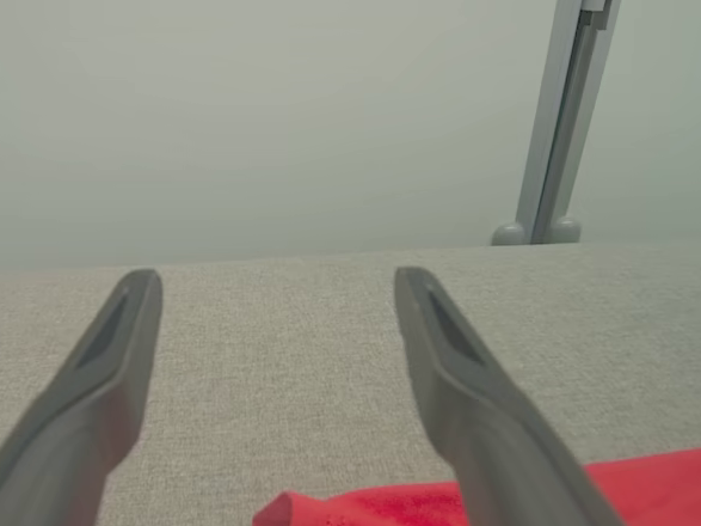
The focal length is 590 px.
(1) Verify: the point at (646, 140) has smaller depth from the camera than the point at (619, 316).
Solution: Nope
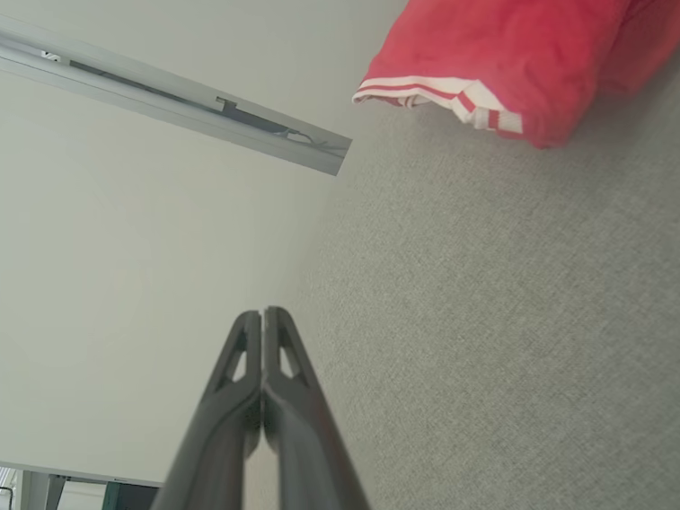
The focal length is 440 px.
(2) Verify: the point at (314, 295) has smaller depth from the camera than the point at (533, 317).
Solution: Nope
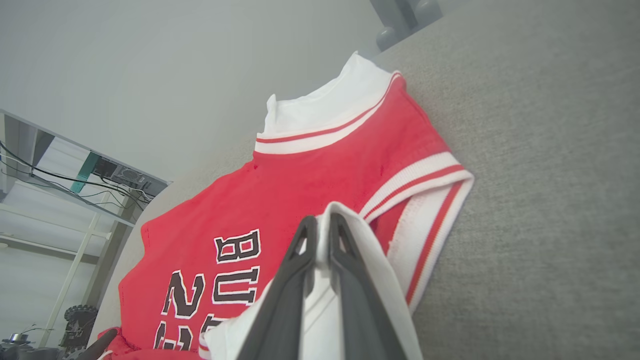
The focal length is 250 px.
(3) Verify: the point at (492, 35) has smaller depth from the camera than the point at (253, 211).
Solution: Yep
